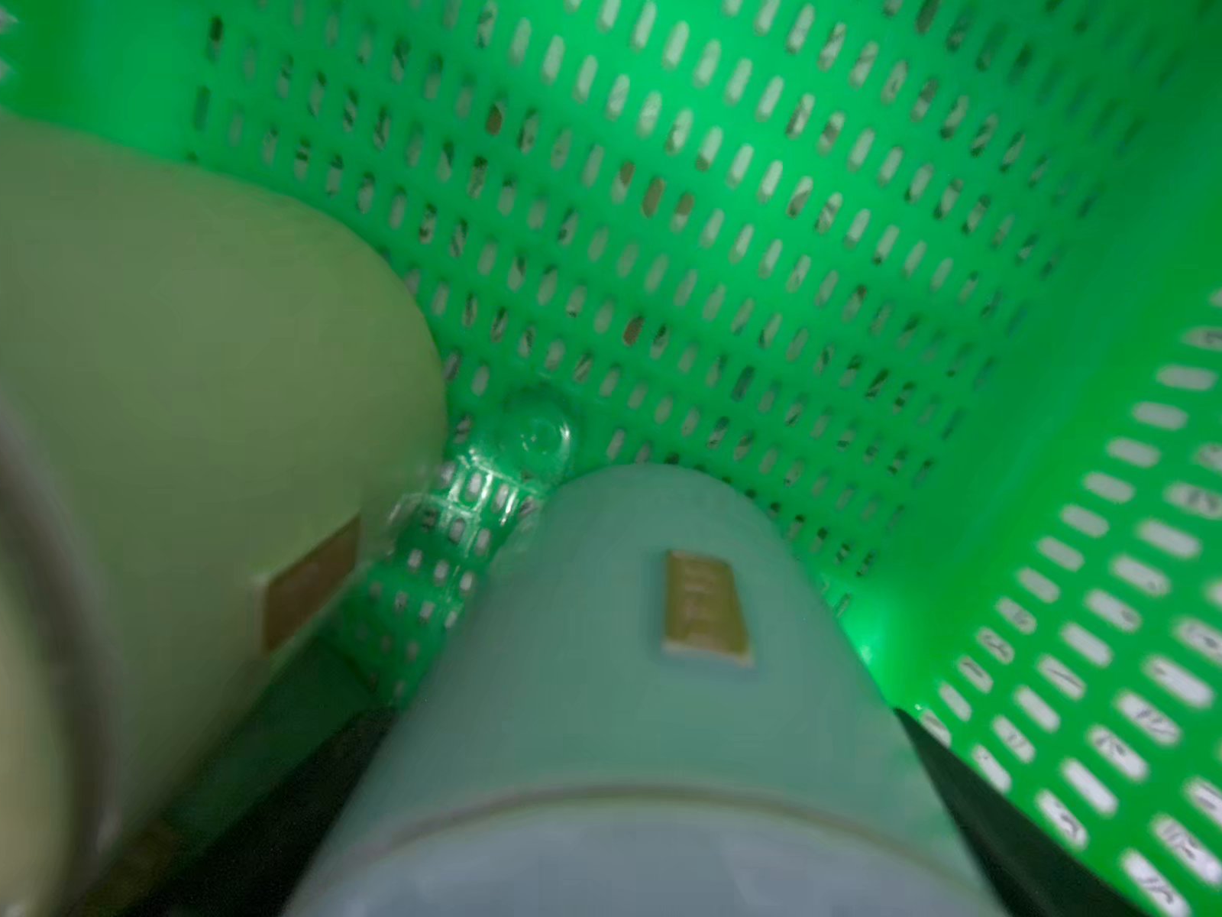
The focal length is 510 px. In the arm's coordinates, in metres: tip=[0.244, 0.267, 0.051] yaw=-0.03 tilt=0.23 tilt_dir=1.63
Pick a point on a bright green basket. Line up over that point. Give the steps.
Bright green basket: at (934, 265)
Where the gripper would land: (636, 629)
Offset right in the image: about 0.062 m
Offset up in the image: about 0.082 m
Image right, in the arm's axes = (cos(yaw), sin(yaw)) = (cos(-0.03), sin(-0.03)) = (1.000, -0.030)
Image up, in the arm's axes = (-sin(yaw), cos(yaw)) = (0.030, 1.000)
Move = offset right * image right + offset up * image up = 0.062 * (1.000, -0.030) + 0.082 * (0.030, 1.000) = (0.064, 0.080) m
Goal = tip + move = (0.244, 0.267) + (0.064, 0.080) = (0.308, 0.347) m
Length of the move = sqrt(0.064^2 + 0.080^2) = 0.102 m
Lined up already (within 0.02 m)? 0.102 >= 0.02, so no
